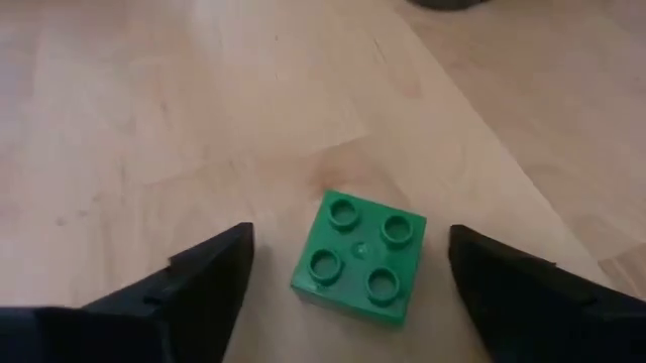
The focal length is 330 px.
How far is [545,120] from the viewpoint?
0.126 m

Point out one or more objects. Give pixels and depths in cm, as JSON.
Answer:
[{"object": "green four-stud block", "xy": [359, 259], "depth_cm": 8.7}]

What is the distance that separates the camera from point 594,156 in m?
0.117

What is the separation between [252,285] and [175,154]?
0.064 metres

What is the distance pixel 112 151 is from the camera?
0.440 feet

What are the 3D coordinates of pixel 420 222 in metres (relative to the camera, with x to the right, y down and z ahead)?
(0.026, 0.011, 0.091)

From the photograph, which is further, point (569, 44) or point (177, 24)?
point (177, 24)

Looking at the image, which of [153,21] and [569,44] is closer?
[569,44]

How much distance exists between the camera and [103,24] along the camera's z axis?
0.575 ft

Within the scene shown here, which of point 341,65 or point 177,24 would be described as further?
point 177,24

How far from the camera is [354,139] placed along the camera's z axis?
0.128 meters

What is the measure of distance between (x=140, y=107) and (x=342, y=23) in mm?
103

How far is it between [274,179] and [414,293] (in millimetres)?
62

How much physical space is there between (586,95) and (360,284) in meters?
0.123

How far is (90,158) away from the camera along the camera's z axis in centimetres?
13.3

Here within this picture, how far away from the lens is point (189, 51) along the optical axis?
0.160 meters

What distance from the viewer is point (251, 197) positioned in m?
0.119

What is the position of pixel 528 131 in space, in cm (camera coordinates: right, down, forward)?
(7.7, -2.0, 12.4)
